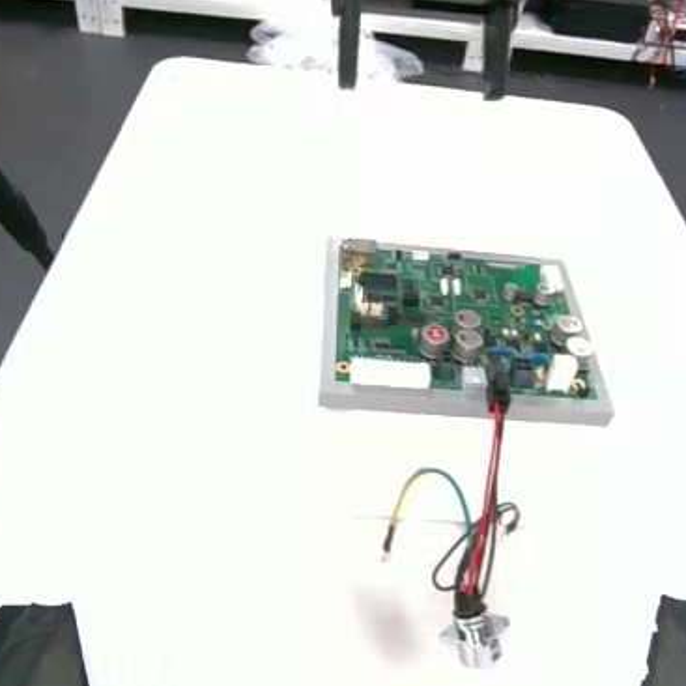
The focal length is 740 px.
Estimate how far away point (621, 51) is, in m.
2.843
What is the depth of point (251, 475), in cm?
59.5
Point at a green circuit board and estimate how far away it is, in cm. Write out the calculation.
Location: (391, 305)
Edge pixels: (336, 310), (584, 329)
Size in the image = √((584 - 336)² + (329 - 310)²) = 249 px
True size ≈ 18.2 cm
Depth = focal length · true size / size in the image = 740 · 18.2 / 249 = 54.1 cm
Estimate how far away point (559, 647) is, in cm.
52.3
